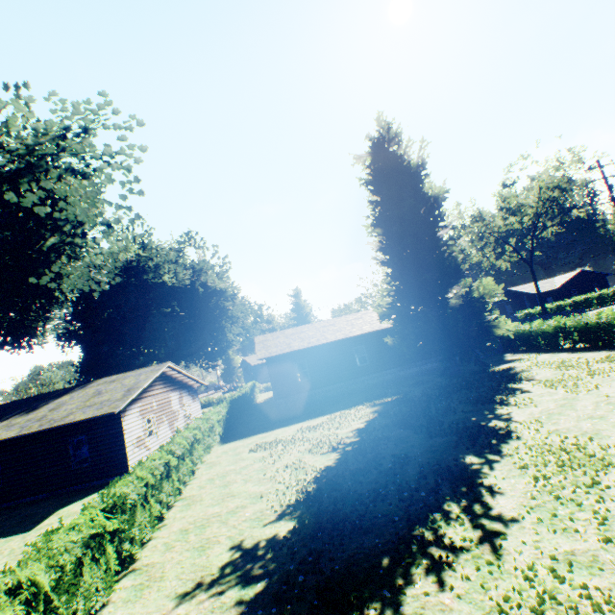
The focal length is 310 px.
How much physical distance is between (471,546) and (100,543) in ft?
24.8

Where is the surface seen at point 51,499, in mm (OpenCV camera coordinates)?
(-13208, 9887, 15859)

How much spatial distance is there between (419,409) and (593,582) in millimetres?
11218

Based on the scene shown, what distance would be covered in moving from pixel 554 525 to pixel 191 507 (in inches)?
396

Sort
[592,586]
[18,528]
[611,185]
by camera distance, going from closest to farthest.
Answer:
[592,586], [18,528], [611,185]

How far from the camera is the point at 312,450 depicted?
43.1 feet

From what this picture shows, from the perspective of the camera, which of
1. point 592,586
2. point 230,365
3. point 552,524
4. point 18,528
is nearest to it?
point 592,586

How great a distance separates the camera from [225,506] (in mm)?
9789

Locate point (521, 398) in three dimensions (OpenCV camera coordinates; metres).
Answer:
(9.19, 3.90, 13.21)

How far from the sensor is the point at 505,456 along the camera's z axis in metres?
8.45

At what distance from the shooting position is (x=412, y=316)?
23328 millimetres

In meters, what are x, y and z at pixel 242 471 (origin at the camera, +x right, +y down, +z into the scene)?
(-2.69, 6.81, 12.77)

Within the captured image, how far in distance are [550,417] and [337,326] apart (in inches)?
716

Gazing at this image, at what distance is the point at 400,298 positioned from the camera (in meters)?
22.1

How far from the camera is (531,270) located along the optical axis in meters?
44.5

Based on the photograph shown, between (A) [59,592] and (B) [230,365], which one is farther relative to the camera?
(B) [230,365]

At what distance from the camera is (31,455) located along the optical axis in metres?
16.8

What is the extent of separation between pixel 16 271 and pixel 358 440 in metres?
17.5

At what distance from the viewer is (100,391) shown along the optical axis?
63.5ft

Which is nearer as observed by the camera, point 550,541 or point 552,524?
point 550,541

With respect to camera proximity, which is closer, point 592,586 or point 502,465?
point 592,586

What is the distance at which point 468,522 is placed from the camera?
623 centimetres

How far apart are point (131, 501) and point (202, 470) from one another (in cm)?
694
